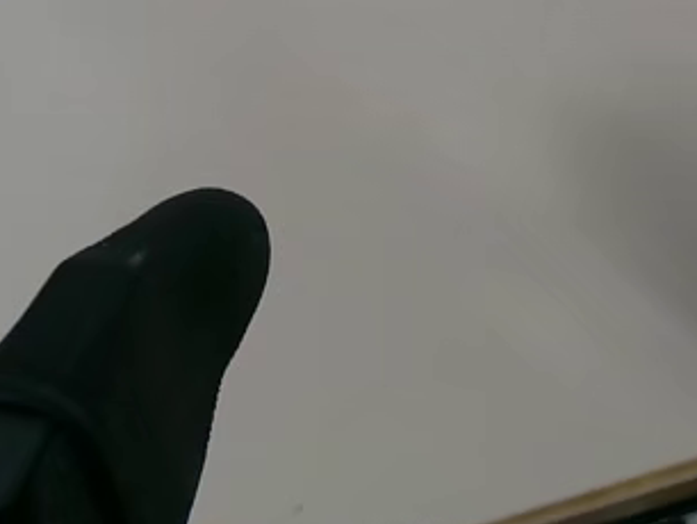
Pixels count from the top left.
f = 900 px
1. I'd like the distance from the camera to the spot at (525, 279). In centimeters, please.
Its depth is about 14.9 cm.
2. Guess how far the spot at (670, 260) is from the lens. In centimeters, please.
14.0 cm.
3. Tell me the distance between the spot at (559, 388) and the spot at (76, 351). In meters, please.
About 0.088 m apart.
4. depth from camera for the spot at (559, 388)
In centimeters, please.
I'd say 13.9 cm.
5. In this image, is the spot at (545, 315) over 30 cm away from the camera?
no
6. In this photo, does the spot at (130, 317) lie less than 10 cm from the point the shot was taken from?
yes
